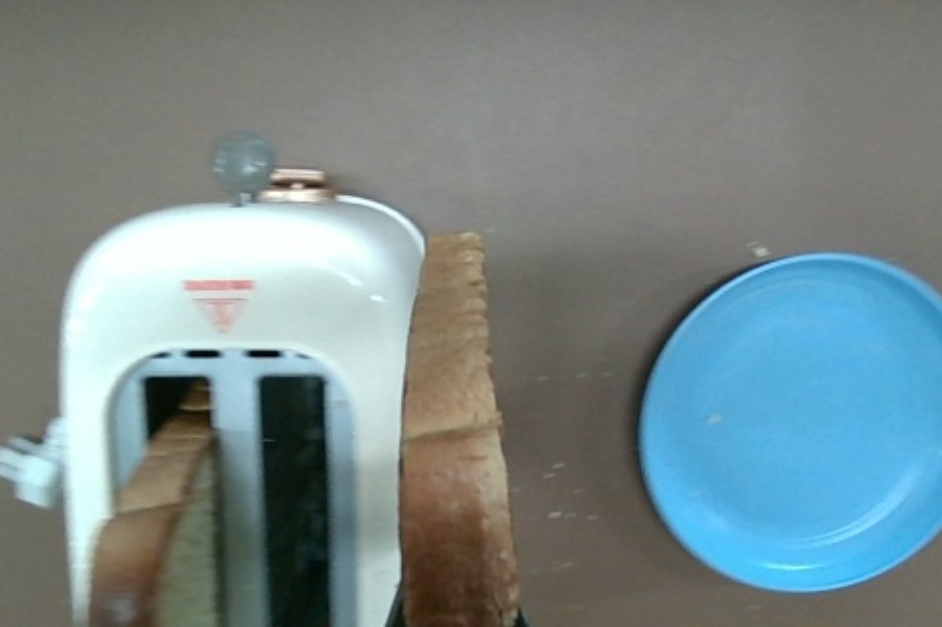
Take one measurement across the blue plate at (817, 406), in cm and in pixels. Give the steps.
Actual size ≈ 19.5 cm
Opposite edges: (802, 257), (827, 589)
Apparent size = √((827 - 802)² + (589 - 257)²) = 333 px
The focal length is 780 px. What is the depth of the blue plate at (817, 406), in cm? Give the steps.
Distance = focal length · actual size / apparent size = 780 · 19.5 / 333 = 45.7 cm
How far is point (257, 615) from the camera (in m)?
0.30
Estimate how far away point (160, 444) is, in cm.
27.0
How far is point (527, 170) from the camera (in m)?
0.43
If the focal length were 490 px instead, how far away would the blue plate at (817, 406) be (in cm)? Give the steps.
Distance = focal length · actual size / apparent size = 490 · 19.5 / 333 = 28.7 cm
